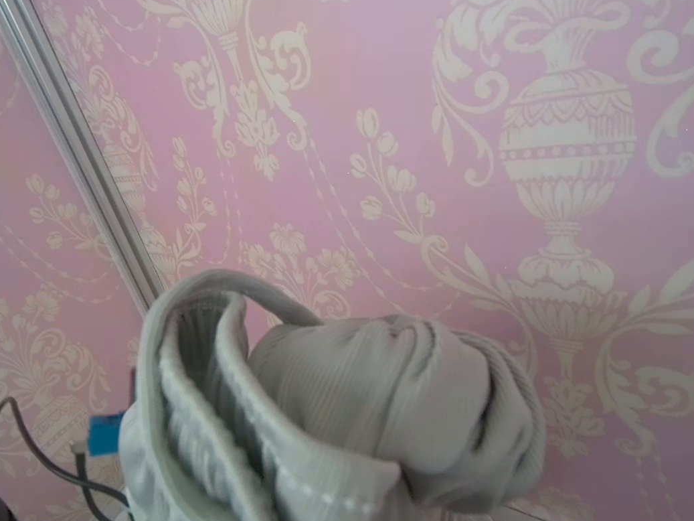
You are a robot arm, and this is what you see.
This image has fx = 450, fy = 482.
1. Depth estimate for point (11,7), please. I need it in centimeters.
52.7
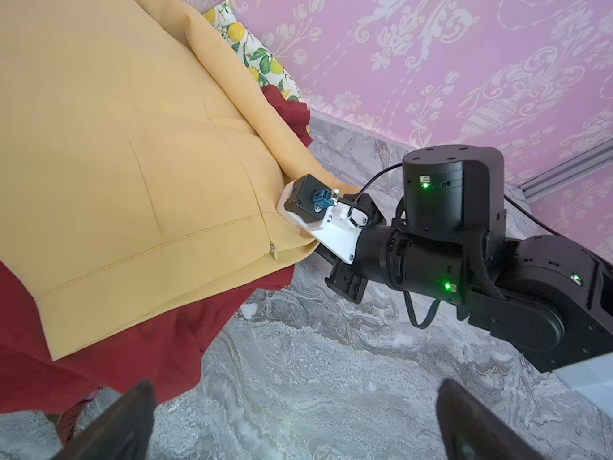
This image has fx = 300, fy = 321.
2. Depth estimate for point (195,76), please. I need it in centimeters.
33.3
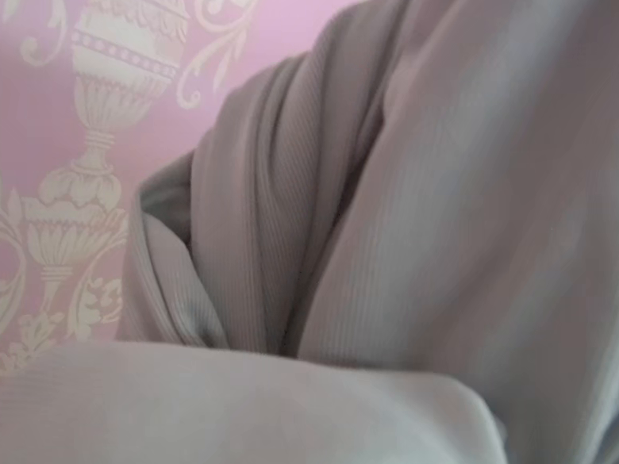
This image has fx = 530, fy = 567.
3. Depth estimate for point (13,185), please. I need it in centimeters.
32.5
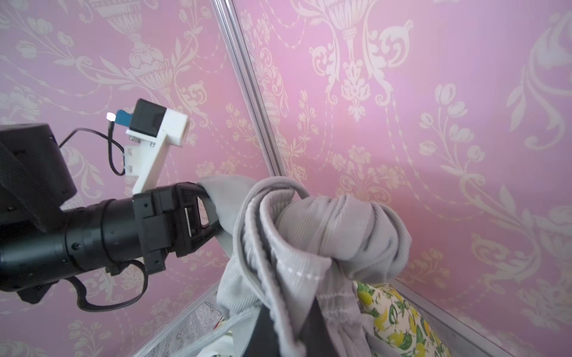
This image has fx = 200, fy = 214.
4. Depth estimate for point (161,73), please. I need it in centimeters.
44.8
